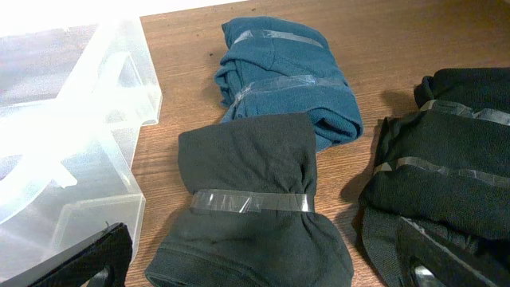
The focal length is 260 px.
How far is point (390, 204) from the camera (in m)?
0.195
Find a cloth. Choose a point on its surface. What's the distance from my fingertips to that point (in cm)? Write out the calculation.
Where the fingertips would meet: at (252, 237), depth ≈ 9.5 cm
Cloth: at (268, 57), depth ≈ 27.3 cm
Ahead = object depth - fingertip depth = 27.3 - 9.5 = 17.8 cm
Right of the fingertips ≈ 1.7 cm
Down from the fingertips ≈ -12.5 cm
Total distance = √(ahead² + right² + down²) = √(17.8² + 1.7² + (-12.5)²) = 21.8 cm
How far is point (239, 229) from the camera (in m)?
0.184
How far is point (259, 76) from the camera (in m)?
0.268
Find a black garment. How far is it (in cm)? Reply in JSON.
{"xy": [457, 202], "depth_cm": 17.5}
